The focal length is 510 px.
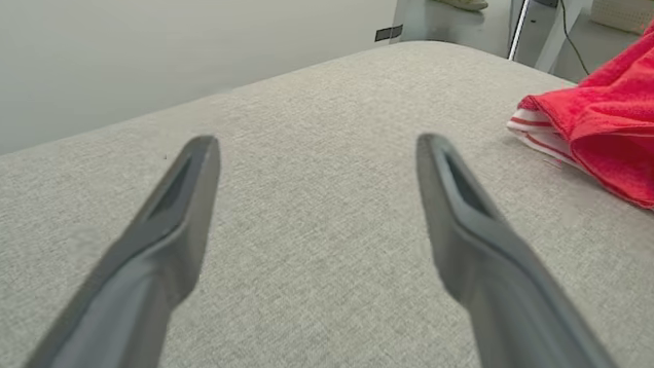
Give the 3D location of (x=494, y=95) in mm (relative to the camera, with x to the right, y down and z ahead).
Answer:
(152, -82, 460)

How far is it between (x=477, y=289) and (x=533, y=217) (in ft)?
0.800

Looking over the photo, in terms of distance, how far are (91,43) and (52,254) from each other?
13.78 inches

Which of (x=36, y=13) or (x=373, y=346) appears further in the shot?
(x=36, y=13)

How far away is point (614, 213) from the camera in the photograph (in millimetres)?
323

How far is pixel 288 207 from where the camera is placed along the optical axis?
283 mm

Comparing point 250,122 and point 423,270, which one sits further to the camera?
point 250,122

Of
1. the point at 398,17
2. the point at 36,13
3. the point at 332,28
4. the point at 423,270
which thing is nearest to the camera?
the point at 423,270

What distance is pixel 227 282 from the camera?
23.4cm

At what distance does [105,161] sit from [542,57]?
1.128 meters

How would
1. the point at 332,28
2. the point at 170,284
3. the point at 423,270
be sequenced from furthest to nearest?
the point at 332,28
the point at 423,270
the point at 170,284

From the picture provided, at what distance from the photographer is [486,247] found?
8.2 cm

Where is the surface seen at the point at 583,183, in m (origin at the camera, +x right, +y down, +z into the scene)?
(0.170, -0.001, 0.345)

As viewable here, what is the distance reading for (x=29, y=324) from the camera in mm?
203

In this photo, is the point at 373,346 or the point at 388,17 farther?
the point at 388,17

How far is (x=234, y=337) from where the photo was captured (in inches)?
8.28

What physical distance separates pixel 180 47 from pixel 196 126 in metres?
0.265

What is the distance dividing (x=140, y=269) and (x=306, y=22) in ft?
2.164

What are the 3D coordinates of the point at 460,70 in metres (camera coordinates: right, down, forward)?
(0.135, -0.116, 0.508)

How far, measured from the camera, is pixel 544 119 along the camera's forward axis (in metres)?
0.382

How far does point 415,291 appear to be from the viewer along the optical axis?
0.800 ft

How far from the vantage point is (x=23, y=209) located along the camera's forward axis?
0.262 m

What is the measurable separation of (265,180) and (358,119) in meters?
0.111
